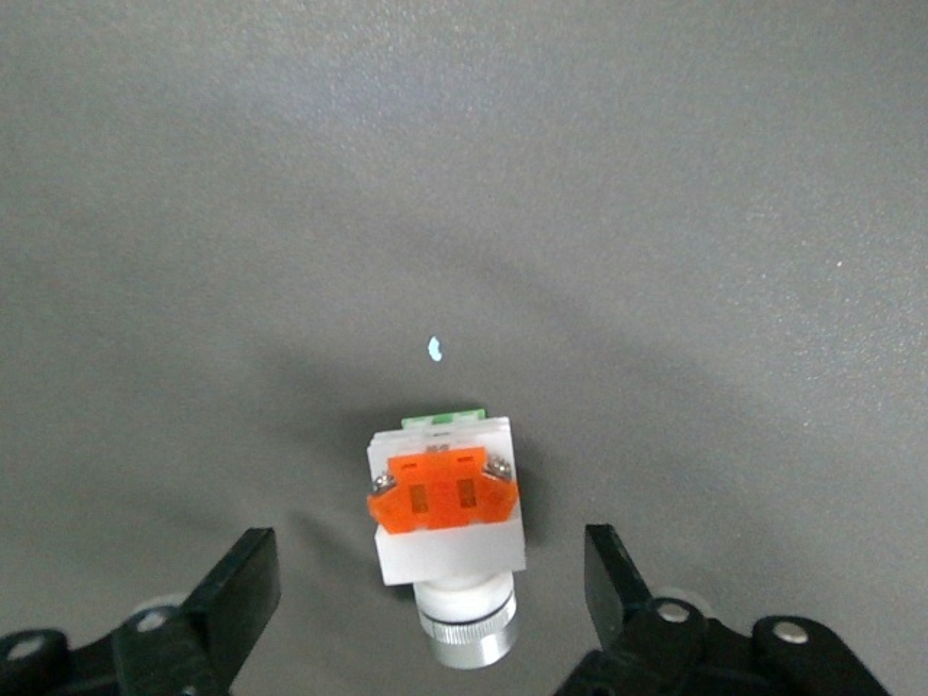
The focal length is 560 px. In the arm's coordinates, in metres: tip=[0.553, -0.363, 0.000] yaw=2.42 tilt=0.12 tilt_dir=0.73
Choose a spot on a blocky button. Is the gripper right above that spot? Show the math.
Blocky button: at (442, 521)
Going straight down, the gripper lands at: (433, 566)
Error right in the picture ≈ 0.005 m
Error up in the picture ≈ 0.027 m
Picture right, in the arm's axes = (cos(yaw), sin(yaw)) = (cos(2.42), sin(2.42)) = (-0.751, 0.661)
Picture up, in the arm's axes = (-sin(yaw), cos(yaw)) = (-0.661, -0.751)
Move = error right * picture right + error up * picture up = 0.005 * (-0.751, 0.661) + 0.027 * (-0.661, -0.751) = (-0.022, -0.017) m
Target = tip + move = (0.553, -0.363) + (-0.022, -0.017) = (0.531, -0.380) m
Length of the move = sqrt((-0.022)^2 + (-0.017)^2) = 0.028 m
Lined up (within 0.02 m)? 0.028 >= 0.02, so no
